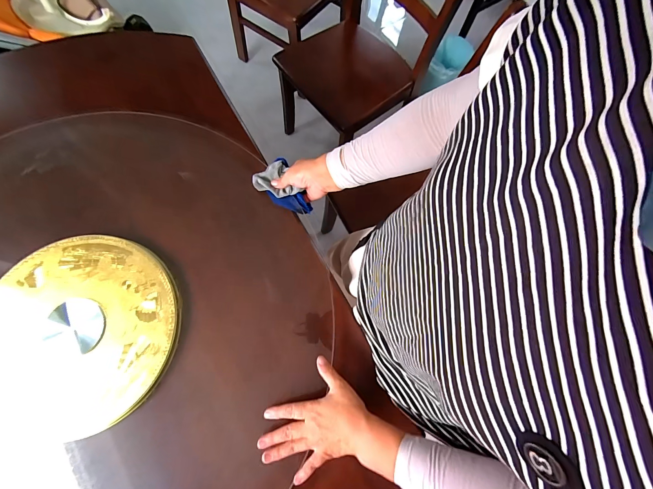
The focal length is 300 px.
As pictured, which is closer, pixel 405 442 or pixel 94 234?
pixel 405 442

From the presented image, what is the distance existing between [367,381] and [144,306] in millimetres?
407

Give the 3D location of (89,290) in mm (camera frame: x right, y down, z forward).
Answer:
(-419, 81, 535)

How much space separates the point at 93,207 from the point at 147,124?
0.202m

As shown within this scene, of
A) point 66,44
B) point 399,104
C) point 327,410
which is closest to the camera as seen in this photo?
point 327,410

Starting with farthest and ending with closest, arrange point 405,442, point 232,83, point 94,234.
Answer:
1. point 232,83
2. point 94,234
3. point 405,442

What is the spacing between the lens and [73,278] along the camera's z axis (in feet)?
1.769

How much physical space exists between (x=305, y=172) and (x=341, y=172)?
2.83 inches

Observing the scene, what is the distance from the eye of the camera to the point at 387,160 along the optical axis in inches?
17.32

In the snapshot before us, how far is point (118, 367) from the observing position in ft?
1.650

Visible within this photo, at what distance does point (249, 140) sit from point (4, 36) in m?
1.122

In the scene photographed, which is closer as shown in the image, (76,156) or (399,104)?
(76,156)

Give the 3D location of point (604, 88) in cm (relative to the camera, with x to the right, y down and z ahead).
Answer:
(14.6, -8.2, 15.9)

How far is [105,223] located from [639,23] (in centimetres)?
70.7

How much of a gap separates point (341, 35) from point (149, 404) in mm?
1361

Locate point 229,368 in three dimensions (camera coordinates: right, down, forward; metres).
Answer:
(-0.165, 0.211, 0.515)

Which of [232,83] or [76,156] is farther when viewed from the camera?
[232,83]

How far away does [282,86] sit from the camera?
1245mm

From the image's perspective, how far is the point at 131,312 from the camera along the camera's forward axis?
52.6 centimetres

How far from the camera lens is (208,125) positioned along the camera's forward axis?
2.100 feet

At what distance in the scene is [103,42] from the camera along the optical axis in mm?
706

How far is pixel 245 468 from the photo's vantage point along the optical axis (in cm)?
47.6

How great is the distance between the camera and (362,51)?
121.1cm
